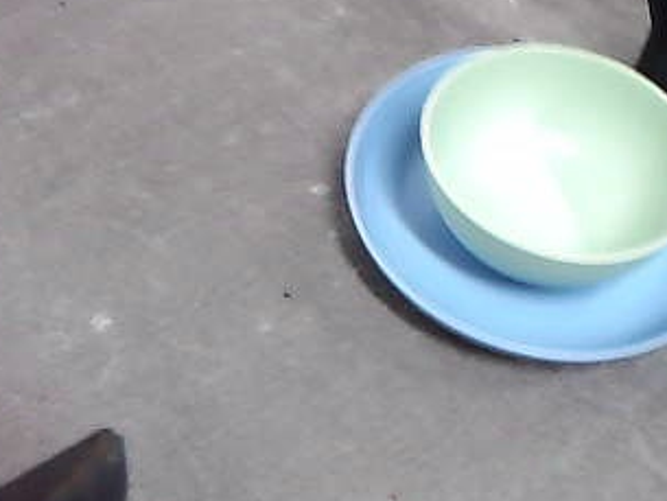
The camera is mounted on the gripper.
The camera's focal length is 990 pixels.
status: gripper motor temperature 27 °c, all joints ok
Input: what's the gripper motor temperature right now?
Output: 27 °c
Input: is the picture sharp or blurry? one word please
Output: blurry
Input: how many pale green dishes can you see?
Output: just one
Input: Could you estimate how far the surface at (532,434) is from the camera? Answer in a sentence.
Output: The scene depth at the surface at (532,434) is 0.426 m.
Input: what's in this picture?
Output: a pale green bowl sits on a blue plate on a mottled grey surface, with dark objects poking in at the edges.
Input: How far does the plate at (414,243) sit from the surface at (541,460)? Answer in a sentence.
Output: distance from the surface at (541,460) to the plate at (414,243) is roughly 0.122 m
